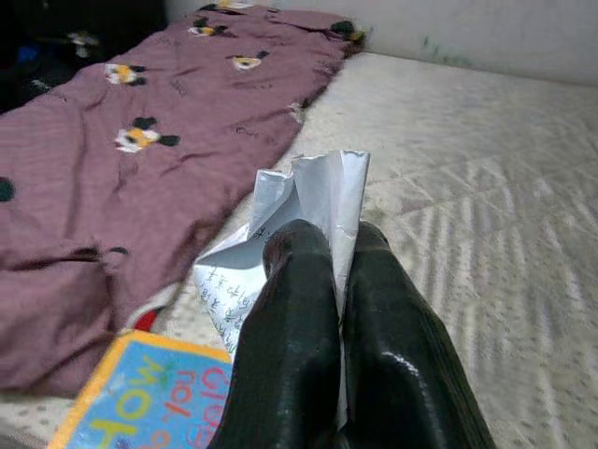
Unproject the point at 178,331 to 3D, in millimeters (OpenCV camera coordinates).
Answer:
(-143, 131, 455)

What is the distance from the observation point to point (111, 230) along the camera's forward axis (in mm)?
550

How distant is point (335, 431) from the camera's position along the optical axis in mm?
66

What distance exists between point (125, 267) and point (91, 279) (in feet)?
0.200

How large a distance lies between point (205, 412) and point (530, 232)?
0.553m

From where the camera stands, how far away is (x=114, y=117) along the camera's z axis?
815mm

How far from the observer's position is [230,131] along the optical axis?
2.547 feet

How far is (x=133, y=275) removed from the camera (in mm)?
482

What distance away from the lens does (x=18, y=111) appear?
827mm

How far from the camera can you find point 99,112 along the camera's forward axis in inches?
32.75

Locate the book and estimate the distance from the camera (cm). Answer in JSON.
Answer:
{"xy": [149, 397], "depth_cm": 38.8}

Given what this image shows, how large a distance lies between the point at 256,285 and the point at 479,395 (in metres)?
0.391

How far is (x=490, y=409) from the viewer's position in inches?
15.81

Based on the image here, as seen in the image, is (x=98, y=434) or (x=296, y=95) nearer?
(x=98, y=434)

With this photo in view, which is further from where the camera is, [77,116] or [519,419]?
[77,116]

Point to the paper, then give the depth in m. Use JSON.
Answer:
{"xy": [308, 201], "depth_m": 0.109}

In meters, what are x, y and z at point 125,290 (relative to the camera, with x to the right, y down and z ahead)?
(-0.212, 0.085, 0.468)

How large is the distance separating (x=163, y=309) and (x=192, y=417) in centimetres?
14.3

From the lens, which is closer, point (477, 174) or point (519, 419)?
point (519, 419)
